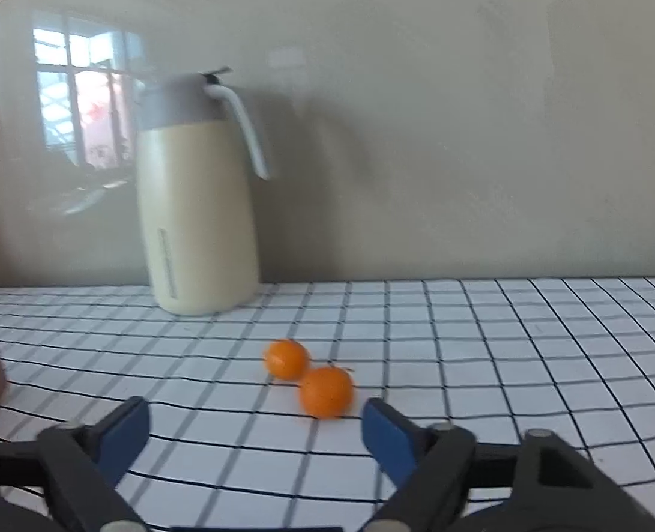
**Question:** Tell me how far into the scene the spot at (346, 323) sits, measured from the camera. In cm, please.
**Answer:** The depth is 45.0 cm.

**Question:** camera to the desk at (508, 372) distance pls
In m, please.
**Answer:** Looks like 0.341 m.

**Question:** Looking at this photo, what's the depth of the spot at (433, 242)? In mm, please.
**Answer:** About 571 mm from the camera.

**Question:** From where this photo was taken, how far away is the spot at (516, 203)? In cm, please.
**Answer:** Depth: 54.2 cm.

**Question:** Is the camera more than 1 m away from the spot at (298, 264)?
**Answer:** no

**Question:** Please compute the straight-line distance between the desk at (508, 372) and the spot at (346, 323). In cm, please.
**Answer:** Best guess: 17.3 cm.

